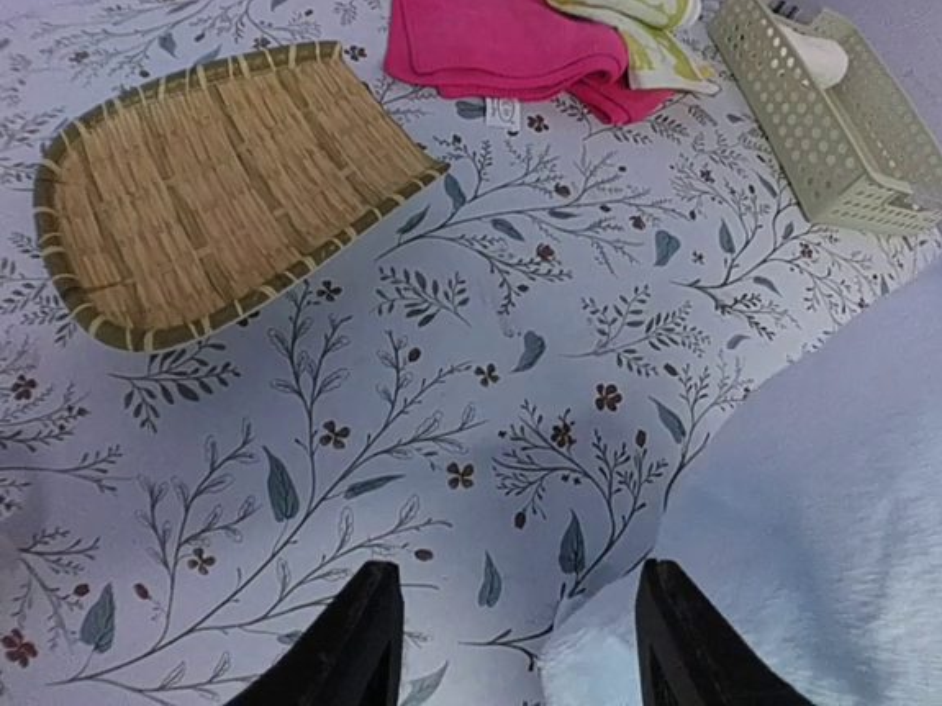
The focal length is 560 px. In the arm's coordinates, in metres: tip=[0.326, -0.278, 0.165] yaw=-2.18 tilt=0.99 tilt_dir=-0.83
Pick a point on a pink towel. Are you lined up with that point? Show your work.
Pink towel: pixel (471, 38)
Where the gripper would land if lowered vertically: (406, 585)
Gap right in the image ≈ 0.005 m
Gap up in the image ≈ 0.353 m
Image right, in the arm's axes = (cos(yaw), sin(yaw)) = (cos(-2.18), sin(-2.18)) = (-0.572, -0.820)
Image up, in the arm's axes = (-sin(yaw), cos(yaw)) = (0.820, -0.572)
Move = gap right × image right + gap up × image up = 0.005 × (-0.572, -0.820) + 0.353 × (0.820, -0.572) = (0.287, -0.206) m
New position = tip + move = (0.326, -0.278) + (0.287, -0.206) = (0.613, -0.484) m
Length of the move = √(0.287² + (-0.206)²) = 0.353 m
Lined up (within 0.02 m)? 0.353 ≥ 0.02, so no
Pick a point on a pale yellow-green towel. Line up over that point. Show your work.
Pale yellow-green towel: pixel (639, 0)
Where the gripper would land if lowered vertically: (406, 585)
Gap right in the image ≈ 0.132 m
Gap up in the image ≈ 0.418 m
Image right, in the arm's axes = (cos(yaw), sin(yaw)) = (cos(-2.18), sin(-2.18)) = (-0.572, -0.820)
Image up, in the arm's axes = (-sin(yaw), cos(yaw)) = (0.820, -0.572)
Move = gap right × image right + gap up × image up = 0.132 × (-0.572, -0.820) + 0.418 × (0.820, -0.572) = (0.267, -0.347) m
New position = tip + move = (0.326, -0.278) + (0.267, -0.347) = (0.593, -0.625) m
Length of the move = √(0.267² + (-0.347)²) = 0.438 m
Already lined up (within 0.02 m)? 0.438 ≥ 0.02, so no
